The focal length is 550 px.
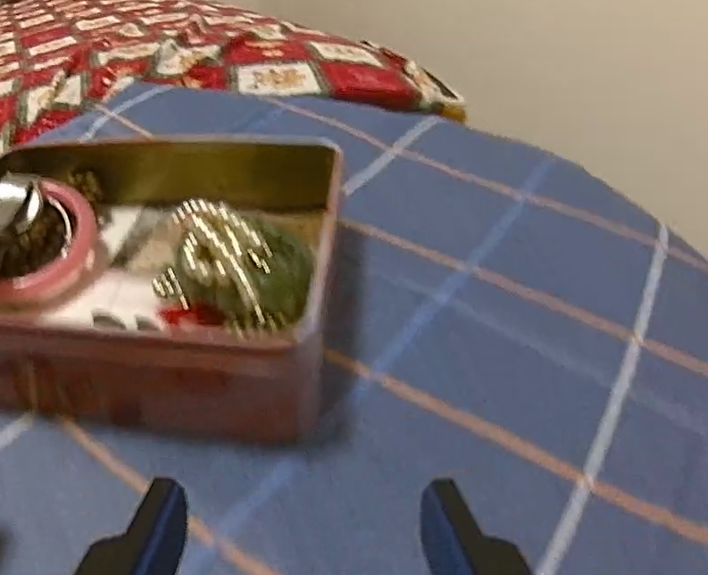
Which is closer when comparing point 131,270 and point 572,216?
point 131,270

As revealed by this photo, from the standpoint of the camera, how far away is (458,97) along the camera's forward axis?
0.64 m

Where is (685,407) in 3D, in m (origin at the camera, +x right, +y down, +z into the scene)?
(0.145, 0.047, 0.201)

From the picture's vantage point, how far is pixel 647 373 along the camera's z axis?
0.713 ft

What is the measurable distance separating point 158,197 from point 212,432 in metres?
0.17

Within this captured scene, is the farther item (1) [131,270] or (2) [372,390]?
(1) [131,270]

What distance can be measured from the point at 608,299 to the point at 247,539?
0.20 m

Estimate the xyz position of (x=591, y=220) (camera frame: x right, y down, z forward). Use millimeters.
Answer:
(145, -44, 310)

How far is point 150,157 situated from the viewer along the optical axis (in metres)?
0.28

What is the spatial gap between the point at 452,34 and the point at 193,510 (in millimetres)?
1631

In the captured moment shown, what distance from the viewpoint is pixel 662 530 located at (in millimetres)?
157

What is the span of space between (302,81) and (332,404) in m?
0.39

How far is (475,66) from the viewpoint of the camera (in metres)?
1.49

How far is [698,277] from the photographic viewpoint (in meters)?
0.27

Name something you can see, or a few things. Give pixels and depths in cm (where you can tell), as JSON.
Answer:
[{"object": "round blue checked table", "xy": [580, 388], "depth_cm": 21.0}, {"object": "pink bangle", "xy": [80, 254]}, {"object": "green bangle", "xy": [241, 272]}, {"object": "open tin box", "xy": [98, 370], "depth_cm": 16.3}]

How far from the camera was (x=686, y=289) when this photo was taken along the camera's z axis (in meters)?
0.26

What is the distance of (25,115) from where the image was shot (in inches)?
16.23

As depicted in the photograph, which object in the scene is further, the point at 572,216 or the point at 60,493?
the point at 572,216
